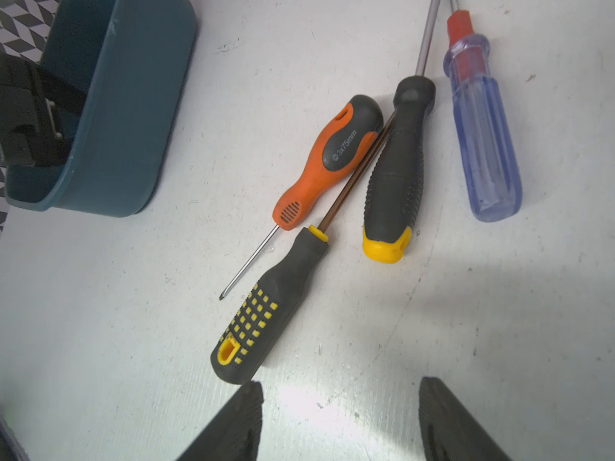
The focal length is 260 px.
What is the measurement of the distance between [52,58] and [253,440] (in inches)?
16.61

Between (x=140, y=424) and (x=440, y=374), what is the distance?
0.742 ft

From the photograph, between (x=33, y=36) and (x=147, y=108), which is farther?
(x=33, y=36)

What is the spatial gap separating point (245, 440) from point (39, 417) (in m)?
0.358

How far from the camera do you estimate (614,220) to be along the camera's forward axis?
0.092m

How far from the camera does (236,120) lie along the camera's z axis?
220mm

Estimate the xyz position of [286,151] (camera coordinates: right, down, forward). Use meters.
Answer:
(-0.014, -0.052, 0.185)

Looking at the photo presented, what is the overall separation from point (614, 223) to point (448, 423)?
9.9 cm

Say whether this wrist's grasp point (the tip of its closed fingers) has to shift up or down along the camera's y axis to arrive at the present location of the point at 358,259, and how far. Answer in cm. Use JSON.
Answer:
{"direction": "up", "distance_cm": 3.9}

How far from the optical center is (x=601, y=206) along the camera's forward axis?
95mm

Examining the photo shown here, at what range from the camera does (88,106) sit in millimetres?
204

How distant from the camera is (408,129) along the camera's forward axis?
12.2 cm

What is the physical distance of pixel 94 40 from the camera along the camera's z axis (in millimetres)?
332

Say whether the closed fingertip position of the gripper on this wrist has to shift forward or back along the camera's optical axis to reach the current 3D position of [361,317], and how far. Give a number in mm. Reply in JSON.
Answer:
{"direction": "forward", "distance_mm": 41}

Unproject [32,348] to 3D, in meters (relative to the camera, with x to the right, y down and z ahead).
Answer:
(-0.327, 0.131, 0.321)

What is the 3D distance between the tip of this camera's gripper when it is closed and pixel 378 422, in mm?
47

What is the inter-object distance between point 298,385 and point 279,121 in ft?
0.545

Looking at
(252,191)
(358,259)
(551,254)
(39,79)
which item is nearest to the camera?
(551,254)

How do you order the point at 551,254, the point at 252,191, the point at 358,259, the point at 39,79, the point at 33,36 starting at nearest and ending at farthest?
the point at 551,254, the point at 358,259, the point at 252,191, the point at 39,79, the point at 33,36

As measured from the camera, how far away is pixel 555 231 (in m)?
0.100

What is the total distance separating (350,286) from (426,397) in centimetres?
6.6

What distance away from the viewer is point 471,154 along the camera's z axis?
0.347ft

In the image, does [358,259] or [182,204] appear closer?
[358,259]

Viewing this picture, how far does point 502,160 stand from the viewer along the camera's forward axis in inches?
3.87

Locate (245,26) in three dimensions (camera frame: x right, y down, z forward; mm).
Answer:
(-55, -170, 240)

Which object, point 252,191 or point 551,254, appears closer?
point 551,254

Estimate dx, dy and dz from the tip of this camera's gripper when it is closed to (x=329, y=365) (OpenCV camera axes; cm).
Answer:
(0.2, 1.4, 4.4)
